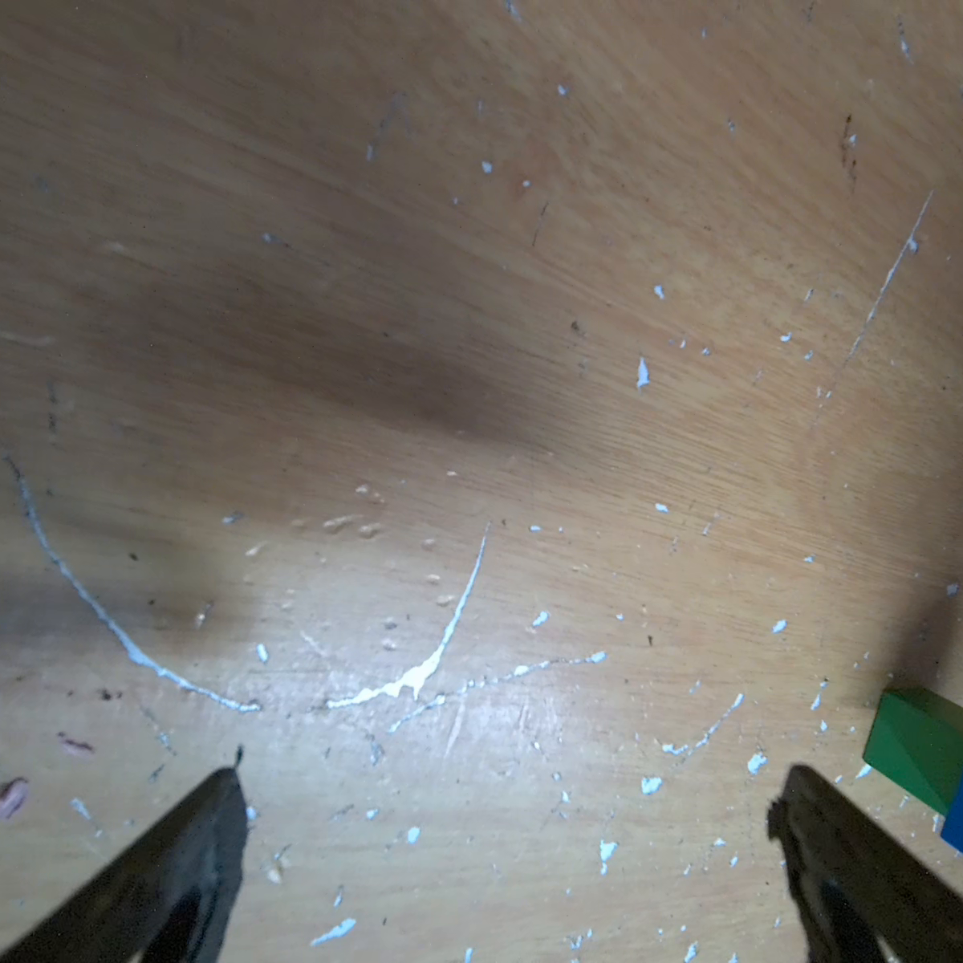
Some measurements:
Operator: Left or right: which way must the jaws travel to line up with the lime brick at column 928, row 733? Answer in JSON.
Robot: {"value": "right"}
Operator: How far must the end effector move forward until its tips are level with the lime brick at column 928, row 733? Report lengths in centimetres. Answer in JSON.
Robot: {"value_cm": 8.8}
